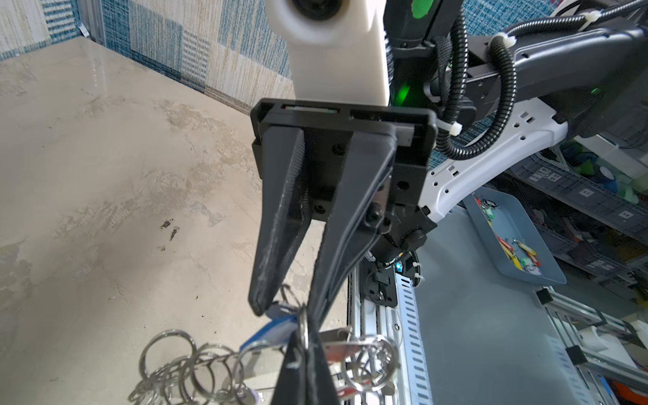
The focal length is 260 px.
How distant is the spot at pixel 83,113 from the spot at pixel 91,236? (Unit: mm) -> About 251 millimeters.
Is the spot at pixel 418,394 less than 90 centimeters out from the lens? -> Yep.
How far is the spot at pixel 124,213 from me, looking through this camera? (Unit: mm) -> About 356 millimeters.
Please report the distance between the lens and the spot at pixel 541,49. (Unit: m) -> About 0.255 meters.
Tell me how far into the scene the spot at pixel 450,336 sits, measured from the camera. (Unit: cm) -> About 49.6 centimeters.
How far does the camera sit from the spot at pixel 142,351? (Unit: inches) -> About 10.9 inches.
